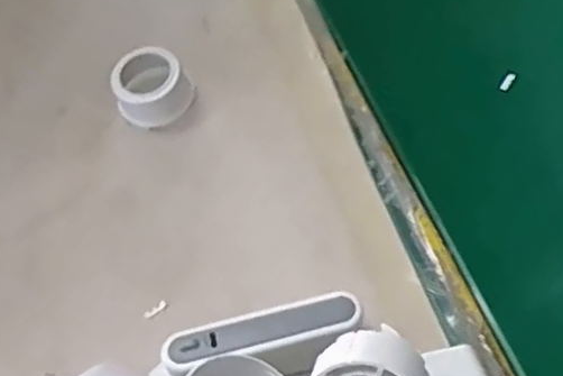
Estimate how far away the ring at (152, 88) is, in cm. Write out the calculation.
Edge pixels: (111, 88), (195, 88)
Real size ~ 5.9 cm
Apparent size = 195 - 111 = 84 px
Focal length ~ 720 px
Distance = focal length * real size / apparent size = 720 * 5.9 / 84 = 50.6 cm
